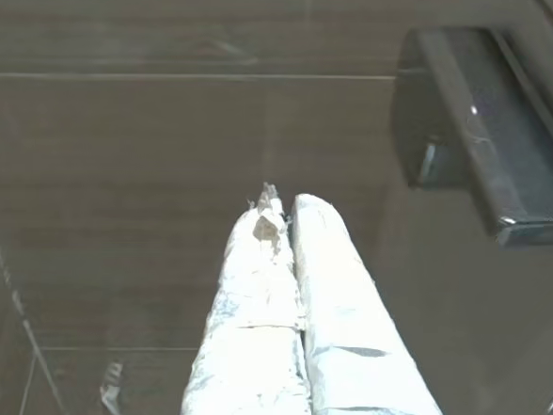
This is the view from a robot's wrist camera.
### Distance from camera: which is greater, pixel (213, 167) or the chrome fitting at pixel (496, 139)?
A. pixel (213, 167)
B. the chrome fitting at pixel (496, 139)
A

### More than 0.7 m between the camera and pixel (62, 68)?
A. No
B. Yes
A

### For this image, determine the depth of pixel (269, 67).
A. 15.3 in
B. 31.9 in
A

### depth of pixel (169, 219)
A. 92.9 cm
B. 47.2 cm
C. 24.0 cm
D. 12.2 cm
B

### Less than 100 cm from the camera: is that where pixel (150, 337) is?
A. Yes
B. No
A

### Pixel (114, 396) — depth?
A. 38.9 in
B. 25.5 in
B

